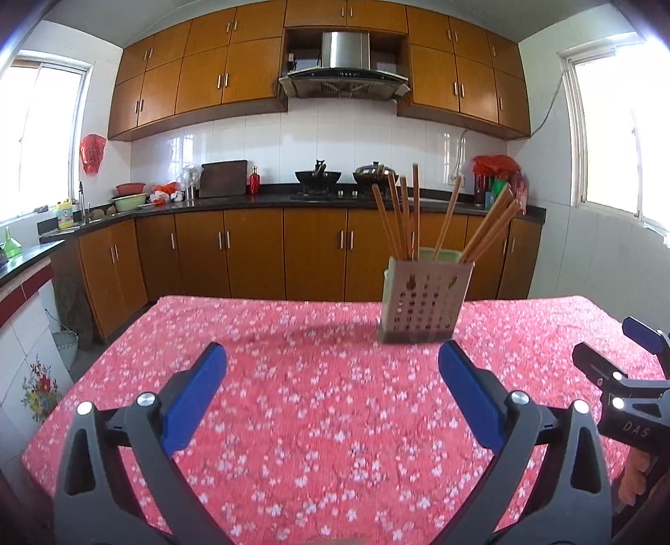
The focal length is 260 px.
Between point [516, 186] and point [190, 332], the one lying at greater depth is point [516, 186].
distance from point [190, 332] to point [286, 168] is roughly 1.76 m
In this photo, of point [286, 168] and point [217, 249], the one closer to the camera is point [217, 249].
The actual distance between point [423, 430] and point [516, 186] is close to 2.07 m.
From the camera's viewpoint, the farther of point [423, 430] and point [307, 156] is point [307, 156].
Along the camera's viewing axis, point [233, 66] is 1.26 m out.
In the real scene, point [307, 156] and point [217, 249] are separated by 0.99 m, point to point.
